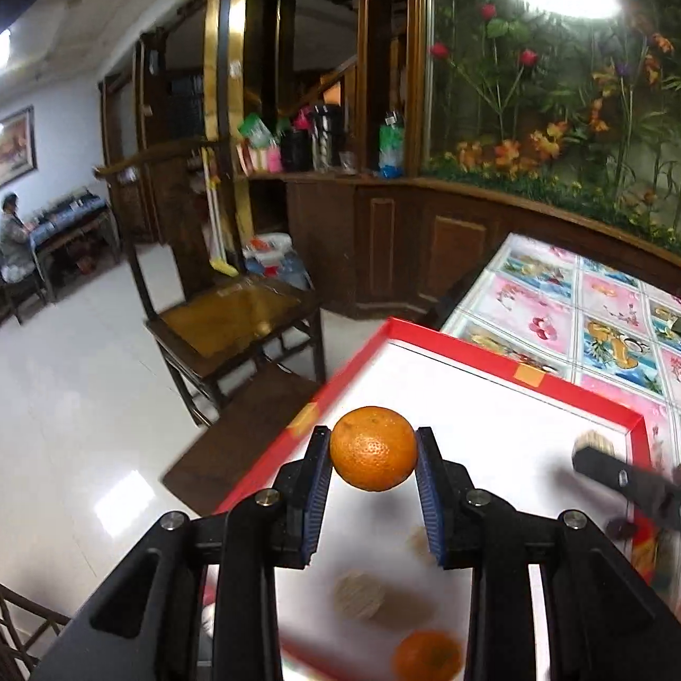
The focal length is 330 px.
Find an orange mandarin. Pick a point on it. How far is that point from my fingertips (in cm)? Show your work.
Where the fingertips would meet: pixel (372, 435), depth ≈ 13.1 cm
Orange mandarin: pixel (374, 448), depth ≈ 10.0 cm
Ahead = object depth − fingertip depth = 10.0 − 13.1 = -3.1 cm
Right of the fingertips ≈ 0.1 cm
Down from the fingertips ≈ -0.4 cm
Distance = √(ahead² + right² + down²) = √((-3.1)² + 0.1² + (-0.4)²) = 3.1 cm
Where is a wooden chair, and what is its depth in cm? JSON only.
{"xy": [229, 332], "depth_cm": 78.2}
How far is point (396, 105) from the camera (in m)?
1.230
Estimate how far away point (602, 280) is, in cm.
47.4
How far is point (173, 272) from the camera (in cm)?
227.8
